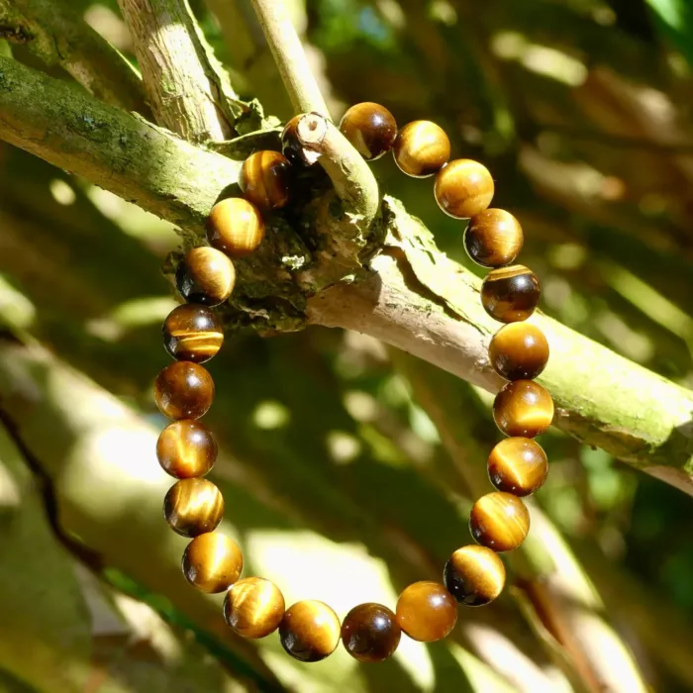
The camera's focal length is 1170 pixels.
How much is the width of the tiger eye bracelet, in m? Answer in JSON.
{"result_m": 0.052}

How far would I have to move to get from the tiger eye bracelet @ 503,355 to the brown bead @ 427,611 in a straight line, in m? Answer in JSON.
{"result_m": 0.035}

